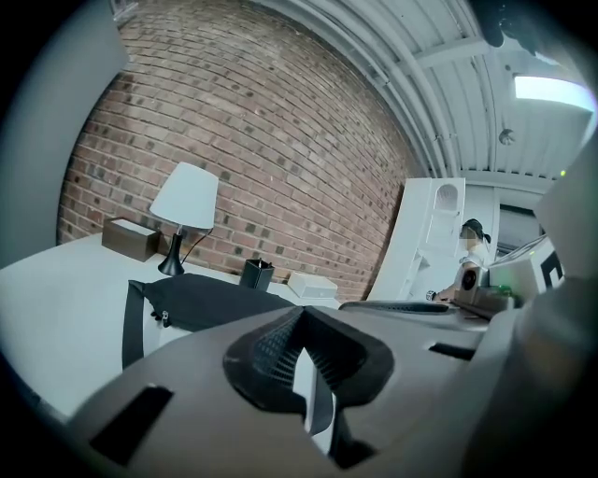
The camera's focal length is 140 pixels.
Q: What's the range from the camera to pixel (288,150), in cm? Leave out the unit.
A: 63.7
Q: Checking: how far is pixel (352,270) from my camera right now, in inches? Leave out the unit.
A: 41.7
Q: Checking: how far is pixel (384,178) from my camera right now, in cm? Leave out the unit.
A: 104.9
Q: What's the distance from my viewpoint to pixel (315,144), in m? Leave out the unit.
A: 0.697
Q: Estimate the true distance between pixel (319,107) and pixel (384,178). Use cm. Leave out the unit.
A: 77.2
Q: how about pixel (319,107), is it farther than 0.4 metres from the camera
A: Yes
